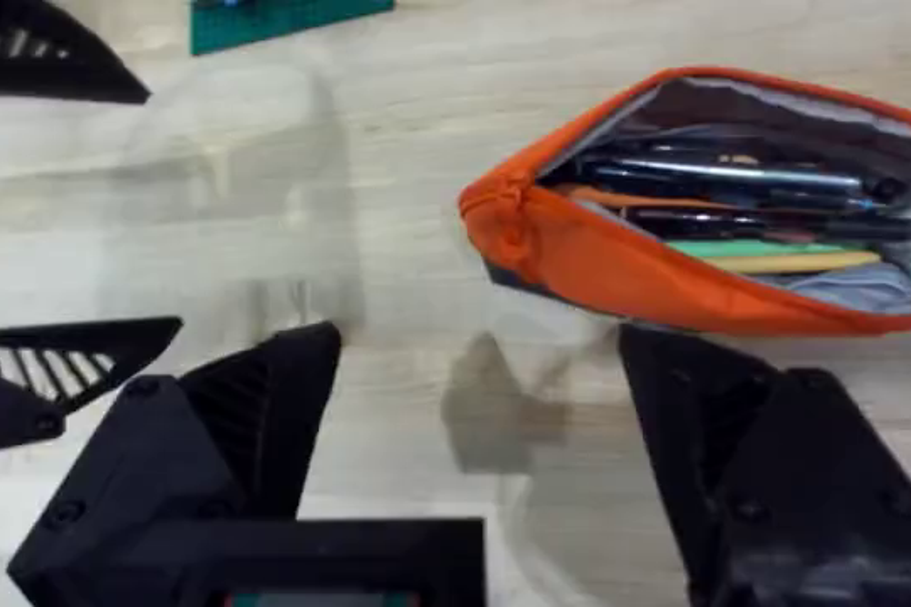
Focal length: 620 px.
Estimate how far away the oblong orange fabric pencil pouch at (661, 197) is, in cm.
29.5
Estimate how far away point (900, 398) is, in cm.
31.5
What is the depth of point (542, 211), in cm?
28.3
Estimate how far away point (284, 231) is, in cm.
41.9
